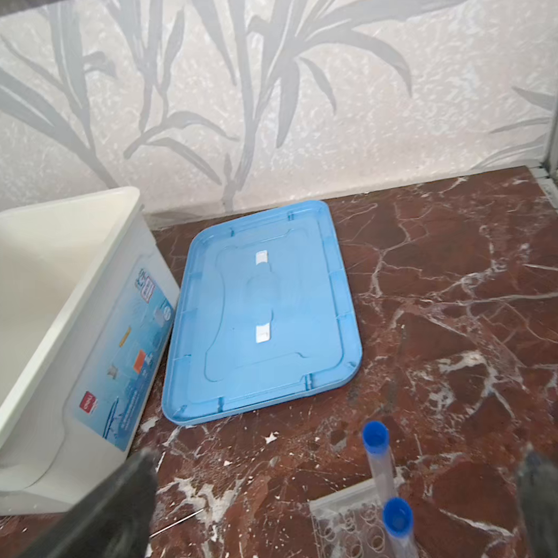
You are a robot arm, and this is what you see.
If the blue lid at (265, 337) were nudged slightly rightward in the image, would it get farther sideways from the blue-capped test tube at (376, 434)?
no
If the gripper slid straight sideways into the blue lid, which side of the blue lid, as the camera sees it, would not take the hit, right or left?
left
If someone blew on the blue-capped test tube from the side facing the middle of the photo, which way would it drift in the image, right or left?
right
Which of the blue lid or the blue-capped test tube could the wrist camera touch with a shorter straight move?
the blue-capped test tube
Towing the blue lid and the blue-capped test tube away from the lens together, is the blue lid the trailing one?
no
